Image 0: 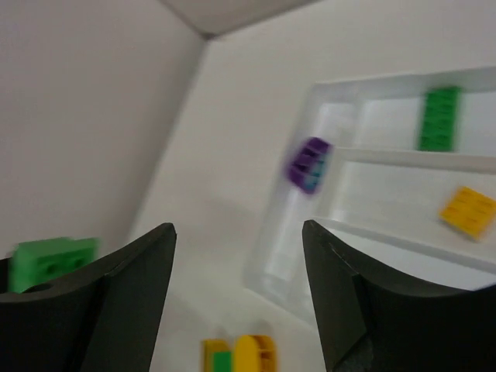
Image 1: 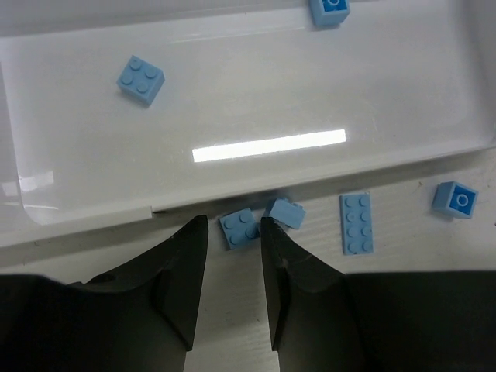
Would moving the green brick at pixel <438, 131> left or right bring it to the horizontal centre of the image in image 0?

left

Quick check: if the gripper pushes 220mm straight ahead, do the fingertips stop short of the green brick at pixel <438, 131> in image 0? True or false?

false

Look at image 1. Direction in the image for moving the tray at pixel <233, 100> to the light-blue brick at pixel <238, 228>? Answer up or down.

down

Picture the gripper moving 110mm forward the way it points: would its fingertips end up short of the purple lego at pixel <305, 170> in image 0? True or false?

true

